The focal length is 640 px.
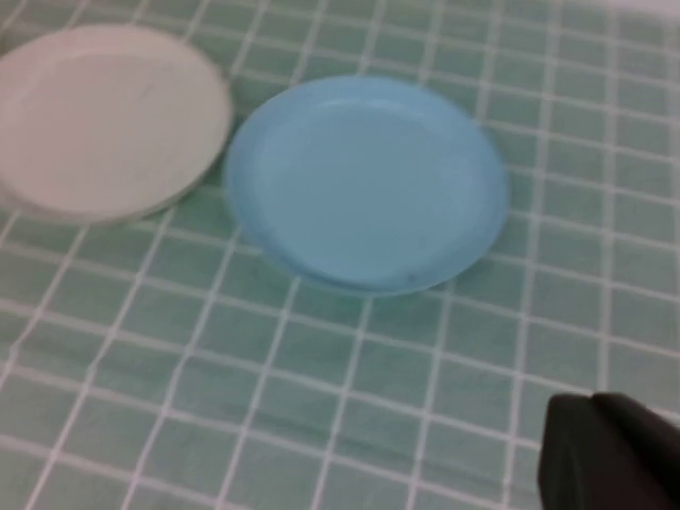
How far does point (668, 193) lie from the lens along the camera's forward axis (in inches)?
18.23

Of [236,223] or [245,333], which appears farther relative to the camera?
[236,223]

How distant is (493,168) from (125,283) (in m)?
0.266

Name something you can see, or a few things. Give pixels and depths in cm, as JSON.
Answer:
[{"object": "blue plate", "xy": [367, 182], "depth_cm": 45.6}, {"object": "white plate", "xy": [105, 116], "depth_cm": 46.9}]

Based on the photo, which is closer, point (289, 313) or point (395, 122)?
point (289, 313)

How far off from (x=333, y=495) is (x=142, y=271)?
0.598 feet

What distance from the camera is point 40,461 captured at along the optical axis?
1.155ft

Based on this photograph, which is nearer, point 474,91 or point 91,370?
point 91,370

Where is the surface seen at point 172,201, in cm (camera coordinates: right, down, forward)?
(-10.6, -4.1, 42.9)

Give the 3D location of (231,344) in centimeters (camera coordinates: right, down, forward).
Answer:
(-6.1, 5.0, 38.9)

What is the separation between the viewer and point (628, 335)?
0.404 metres

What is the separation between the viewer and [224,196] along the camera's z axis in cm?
44.5

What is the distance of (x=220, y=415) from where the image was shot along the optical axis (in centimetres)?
36.7

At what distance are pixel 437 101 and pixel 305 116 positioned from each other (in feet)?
0.328

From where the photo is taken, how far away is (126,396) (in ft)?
1.215

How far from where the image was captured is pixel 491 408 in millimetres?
376

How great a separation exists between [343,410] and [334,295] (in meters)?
0.075

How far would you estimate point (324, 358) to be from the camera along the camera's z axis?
0.387 metres
